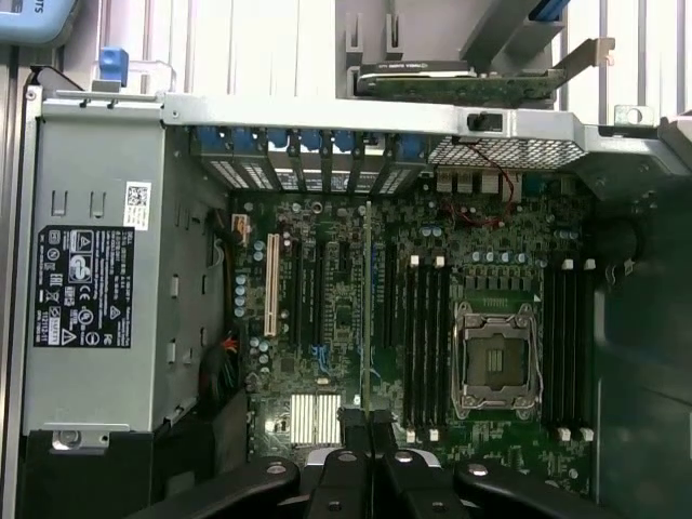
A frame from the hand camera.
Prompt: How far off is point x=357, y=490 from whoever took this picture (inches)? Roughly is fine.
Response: 4

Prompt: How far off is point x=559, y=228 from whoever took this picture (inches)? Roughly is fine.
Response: 15

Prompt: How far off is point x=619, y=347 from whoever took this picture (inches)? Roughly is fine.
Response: 14

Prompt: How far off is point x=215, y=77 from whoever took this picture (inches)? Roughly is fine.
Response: 16

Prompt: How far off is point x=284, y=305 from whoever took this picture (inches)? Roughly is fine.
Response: 15

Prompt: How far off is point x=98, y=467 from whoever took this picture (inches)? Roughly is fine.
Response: 9

